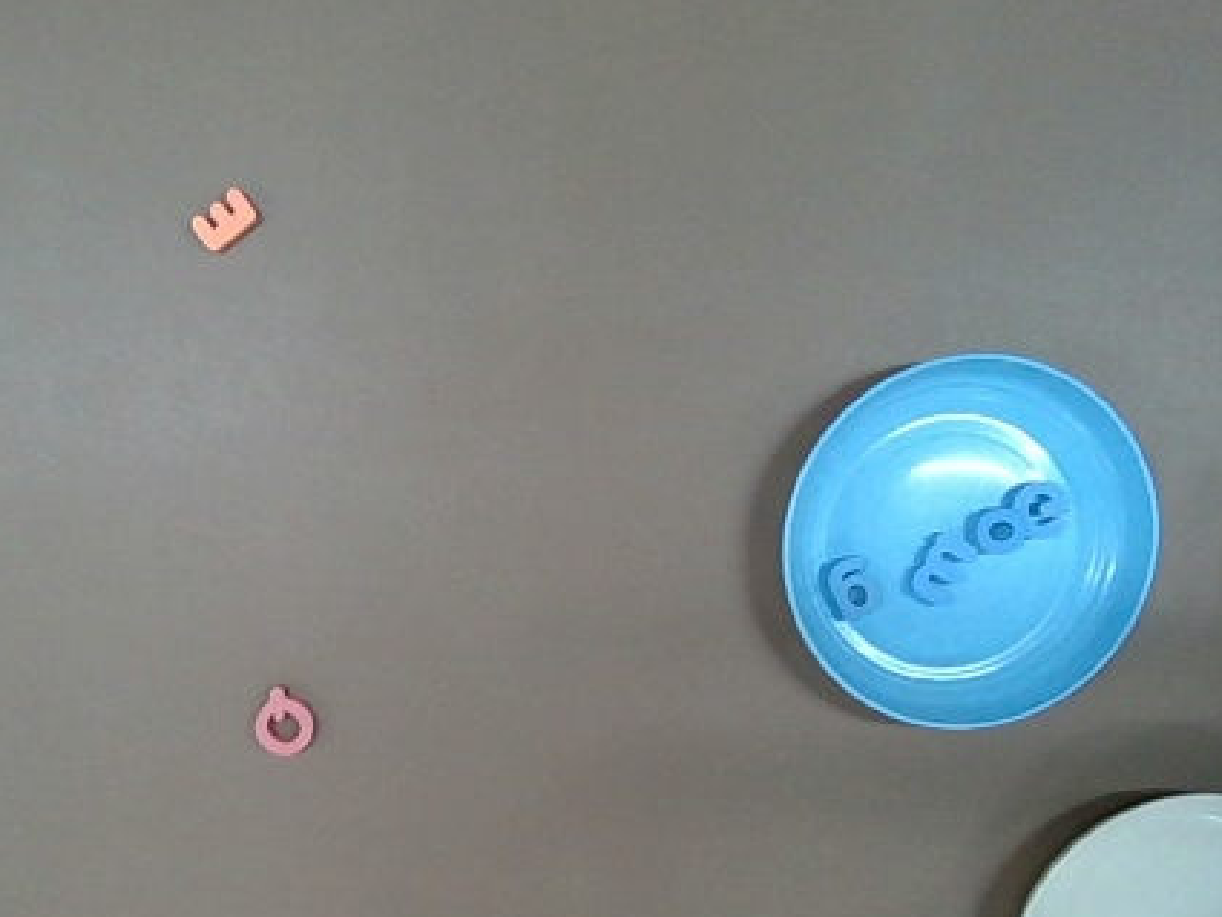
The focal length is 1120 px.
I'd like to know the width of the blue plate @ <1099, 630>. Measure in centimetres. Answer in JSON. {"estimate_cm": 19.8}
please estimate depth for the blue plate @ <1099, 630>
Measure in centimetres. Answer in JSON. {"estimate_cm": 59.2}
what is distance between the blue plate @ <1099, 630> and the pink letter @ <283, 725>
Measure in centimetres. Answer in JSON. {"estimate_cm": 44.5}
